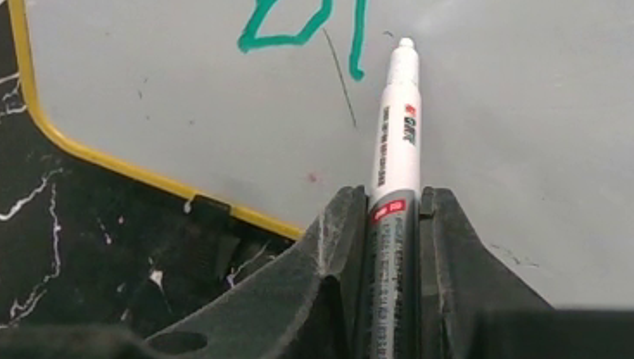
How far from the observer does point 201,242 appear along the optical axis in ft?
0.987

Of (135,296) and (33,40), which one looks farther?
(135,296)

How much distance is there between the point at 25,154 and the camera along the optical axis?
1.064ft

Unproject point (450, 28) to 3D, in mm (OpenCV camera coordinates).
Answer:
(36, -41, 198)

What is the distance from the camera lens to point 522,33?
0.619 ft

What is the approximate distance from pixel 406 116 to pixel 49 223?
194 mm

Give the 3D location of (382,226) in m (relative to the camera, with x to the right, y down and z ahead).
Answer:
(0.012, 0.008, 0.134)

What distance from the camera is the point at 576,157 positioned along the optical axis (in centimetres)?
20.4

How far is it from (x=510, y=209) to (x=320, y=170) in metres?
0.064

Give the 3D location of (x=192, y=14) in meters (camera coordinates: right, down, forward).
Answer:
(-0.037, -0.051, 0.234)

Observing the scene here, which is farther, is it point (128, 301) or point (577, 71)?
point (128, 301)

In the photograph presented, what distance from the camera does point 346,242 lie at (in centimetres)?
11.5

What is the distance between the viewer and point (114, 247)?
306 millimetres

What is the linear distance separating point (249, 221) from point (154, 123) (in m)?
0.054

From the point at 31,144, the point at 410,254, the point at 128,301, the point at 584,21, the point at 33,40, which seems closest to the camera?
the point at 410,254

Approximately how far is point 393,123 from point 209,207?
12.1 centimetres

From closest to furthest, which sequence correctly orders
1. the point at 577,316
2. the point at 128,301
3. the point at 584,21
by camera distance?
the point at 577,316 < the point at 584,21 < the point at 128,301

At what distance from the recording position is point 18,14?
0.265m

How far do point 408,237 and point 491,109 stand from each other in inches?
3.46

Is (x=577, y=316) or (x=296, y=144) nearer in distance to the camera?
(x=577, y=316)

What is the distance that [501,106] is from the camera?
205mm

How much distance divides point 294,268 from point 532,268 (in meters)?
0.152

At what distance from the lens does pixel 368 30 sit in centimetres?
21.0
